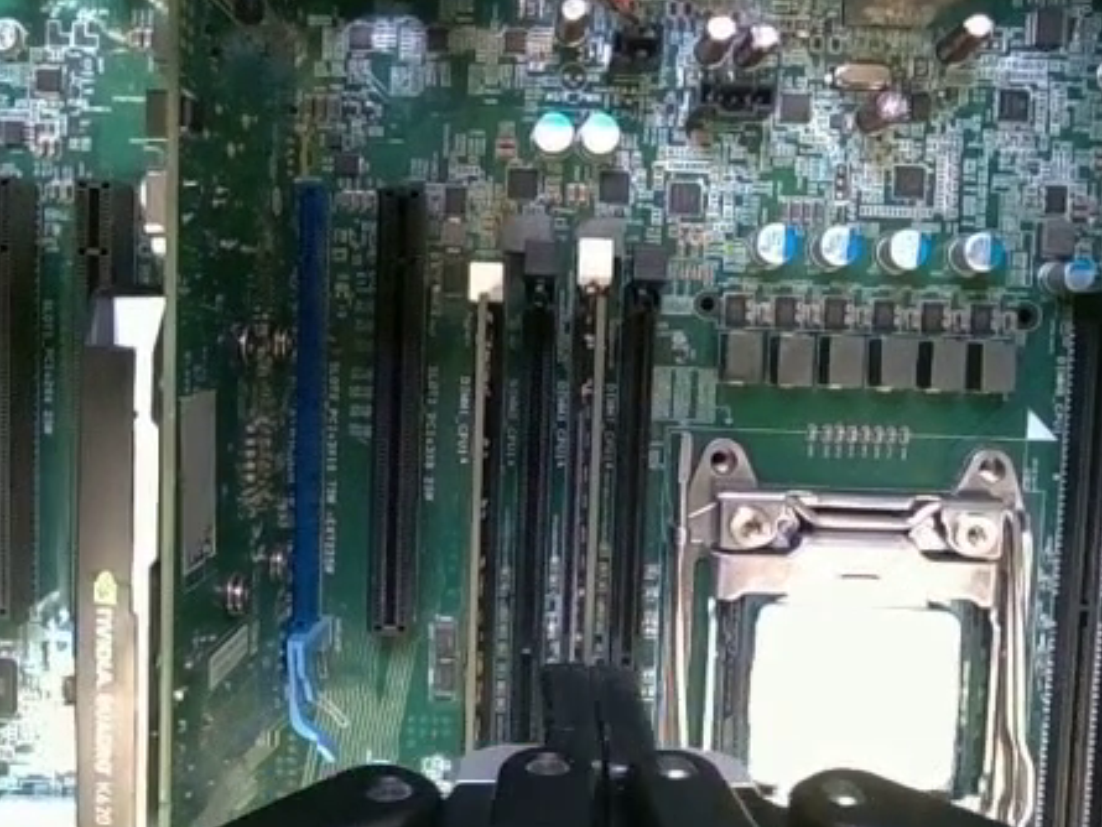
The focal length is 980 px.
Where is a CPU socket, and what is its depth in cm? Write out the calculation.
Location: (853, 657)
Opposite edges: (666, 624), (1027, 638)
Span in pixels = sqrt((1027 - 666)^2 + (638 - 624)^2) = 361 px
True span: about 7.5 cm
Distance from the camera = focal length * true span / span in pixels = 980 * 7.5 / 361 = 20.4 cm
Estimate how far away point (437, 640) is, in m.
0.207
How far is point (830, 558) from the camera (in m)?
0.199
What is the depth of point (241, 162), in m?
0.155
